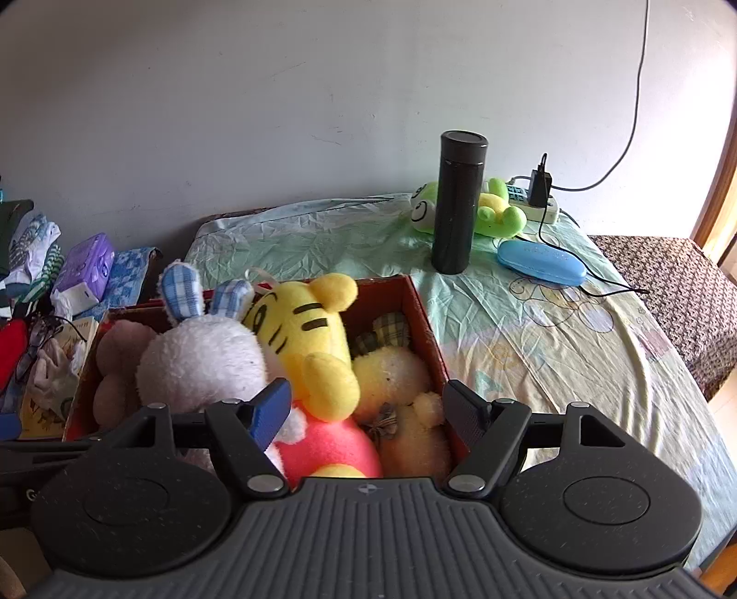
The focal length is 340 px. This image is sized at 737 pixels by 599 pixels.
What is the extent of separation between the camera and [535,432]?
8.2 cm

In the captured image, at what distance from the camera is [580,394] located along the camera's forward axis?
0.340m

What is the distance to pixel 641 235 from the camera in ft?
2.797

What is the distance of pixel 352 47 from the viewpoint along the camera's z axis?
469 millimetres

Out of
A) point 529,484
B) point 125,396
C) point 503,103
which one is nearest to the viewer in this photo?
point 529,484

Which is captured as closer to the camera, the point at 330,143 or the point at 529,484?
the point at 529,484

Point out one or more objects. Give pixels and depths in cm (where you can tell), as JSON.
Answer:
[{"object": "blue glasses case", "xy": [541, 262]}, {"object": "green frog plush", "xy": [498, 212], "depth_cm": 51.9}, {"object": "tan bear", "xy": [395, 373], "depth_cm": 22.9}, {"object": "yellow tiger", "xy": [303, 336], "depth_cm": 20.3}, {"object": "black flask", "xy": [455, 202], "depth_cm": 42.2}, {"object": "red cardboard box", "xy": [420, 315], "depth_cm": 25.7}]

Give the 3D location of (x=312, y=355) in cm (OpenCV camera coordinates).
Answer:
(-3.2, 3.1, 19.1)

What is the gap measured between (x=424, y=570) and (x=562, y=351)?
0.427 meters

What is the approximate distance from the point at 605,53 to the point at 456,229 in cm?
60.4

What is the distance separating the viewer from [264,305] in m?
0.226

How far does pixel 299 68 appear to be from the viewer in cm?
48.2

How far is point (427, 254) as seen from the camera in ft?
1.735

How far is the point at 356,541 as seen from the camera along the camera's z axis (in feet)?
0.141

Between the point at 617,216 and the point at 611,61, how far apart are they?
466mm

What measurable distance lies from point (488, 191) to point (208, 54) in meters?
0.583

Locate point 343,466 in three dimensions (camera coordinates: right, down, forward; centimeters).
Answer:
(-1.4, 9.4, 17.9)

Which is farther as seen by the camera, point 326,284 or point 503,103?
point 503,103
